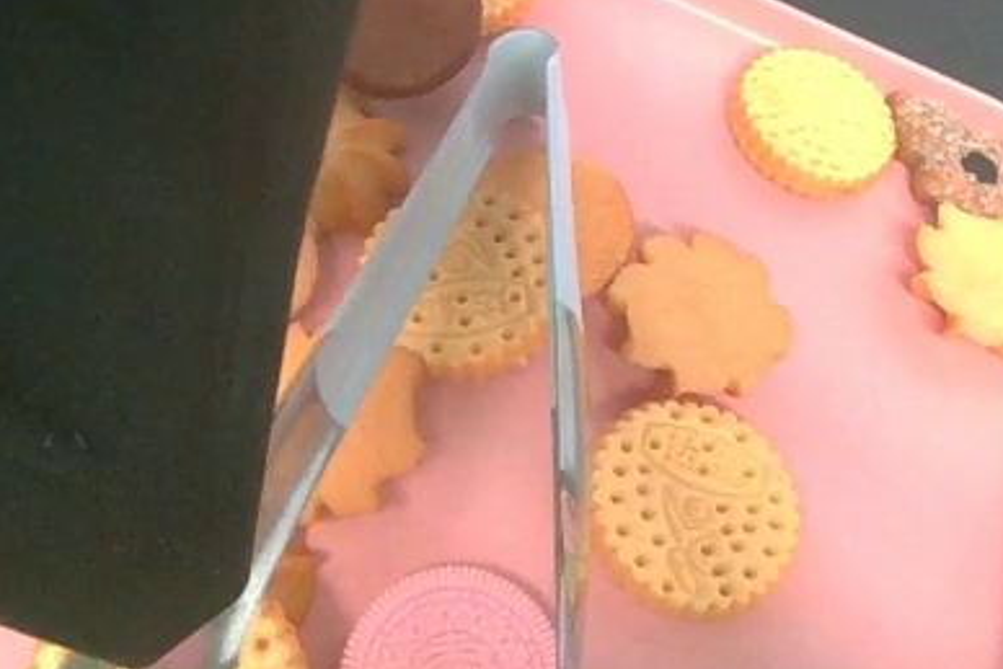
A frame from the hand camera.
A crop window is centered on the orange cookie located at (691, 295). To re-center it on the dark brown cookie located at (417, 27), which way should it slide, left or right?
A) left B) right
A) left
Is it accurate to tell a viewer of this photo that the dark brown cookie located at (417, 27) sits on the left side of the orange cookie located at (691, 295)?
A) no B) yes
B) yes
Sweeping your gaze up the frame from its lower edge, which would you notice first, the orange cookie located at (691, 295) or the dark brown cookie located at (417, 27)?
A) the dark brown cookie B) the orange cookie
B) the orange cookie
Starting from the middle of the photo, should the arm slide left or right to avoid the pink tray located at (911, 424)?
A) left B) right
A) left
